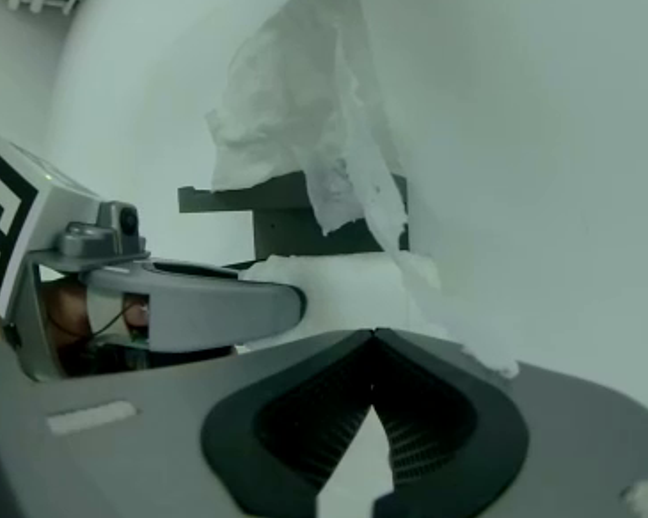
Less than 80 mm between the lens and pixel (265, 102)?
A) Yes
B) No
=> B
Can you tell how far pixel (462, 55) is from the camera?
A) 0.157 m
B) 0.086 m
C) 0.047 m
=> A
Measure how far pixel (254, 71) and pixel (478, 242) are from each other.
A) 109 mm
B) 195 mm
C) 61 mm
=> B
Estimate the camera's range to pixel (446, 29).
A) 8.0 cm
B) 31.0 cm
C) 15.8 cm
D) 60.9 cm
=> C
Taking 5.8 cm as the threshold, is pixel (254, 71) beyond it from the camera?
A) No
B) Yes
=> B
